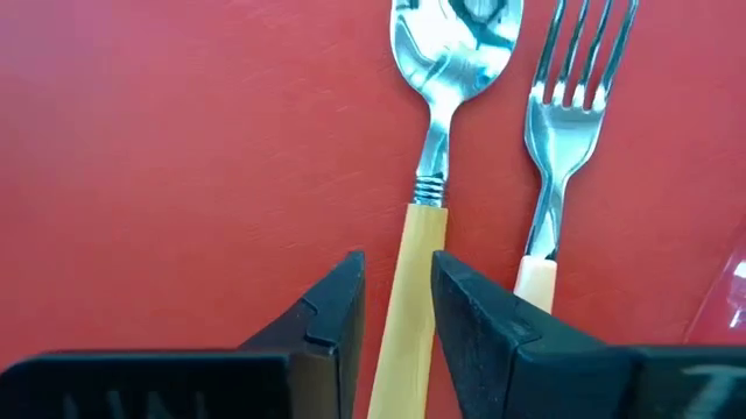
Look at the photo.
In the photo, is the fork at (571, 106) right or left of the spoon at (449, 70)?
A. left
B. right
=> B
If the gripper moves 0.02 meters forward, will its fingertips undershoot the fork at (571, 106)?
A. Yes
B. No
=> A
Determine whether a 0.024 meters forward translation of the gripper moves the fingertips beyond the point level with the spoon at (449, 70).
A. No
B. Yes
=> A
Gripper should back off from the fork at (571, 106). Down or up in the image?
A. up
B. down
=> B
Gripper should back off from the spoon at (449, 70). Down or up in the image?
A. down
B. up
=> A
